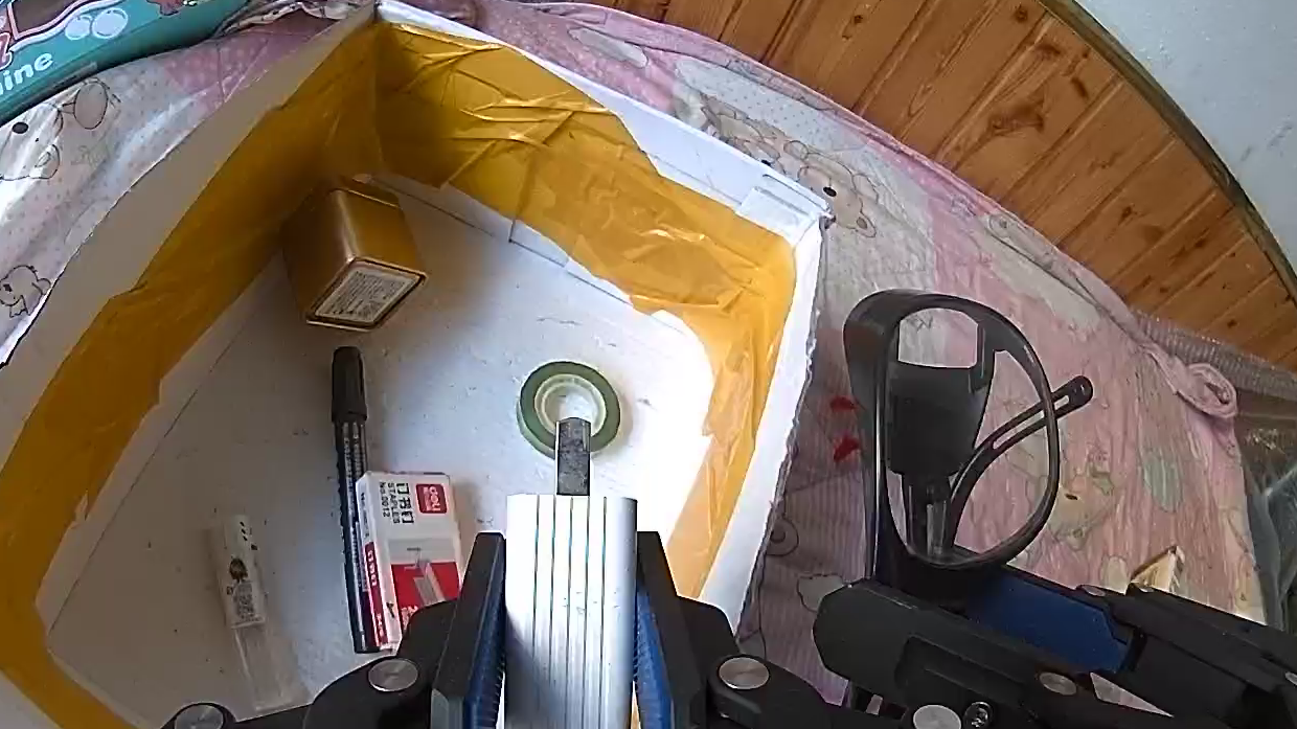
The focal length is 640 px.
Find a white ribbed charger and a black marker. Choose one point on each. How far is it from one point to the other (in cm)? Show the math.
White ribbed charger: at (566, 617), depth ≈ 10.1 cm
Black marker: at (350, 501), depth ≈ 25.2 cm
Offset in the image plane ≈ 8.9 cm
Depth offset = 25.2 − 10.1 = 15.1 cm
Straight-line distance = √(offset in the image plane² + depth offset²) = √(8.9² + 15.1²) = 17.5 cm
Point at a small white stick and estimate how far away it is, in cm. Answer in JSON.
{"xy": [243, 574], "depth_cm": 22.9}
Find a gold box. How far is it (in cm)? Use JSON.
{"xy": [350, 260], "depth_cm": 25.3}
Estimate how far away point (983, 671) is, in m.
0.079
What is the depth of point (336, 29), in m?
0.233
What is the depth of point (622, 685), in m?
0.099
